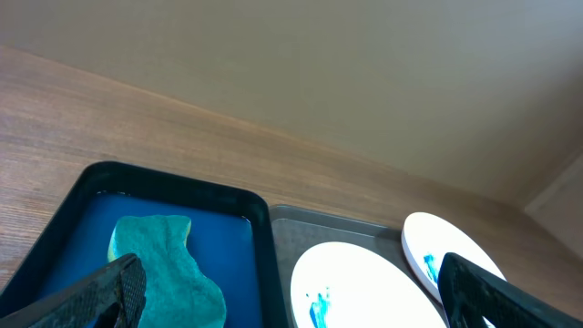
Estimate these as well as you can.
Which side border of the image, left or right, has less space between it and the green sponge? Answer in JSON.
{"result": "left"}

If a plan requires the green sponge to be left of the gripper in the camera view, is that requirement met? Answer in JSON.
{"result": "yes"}

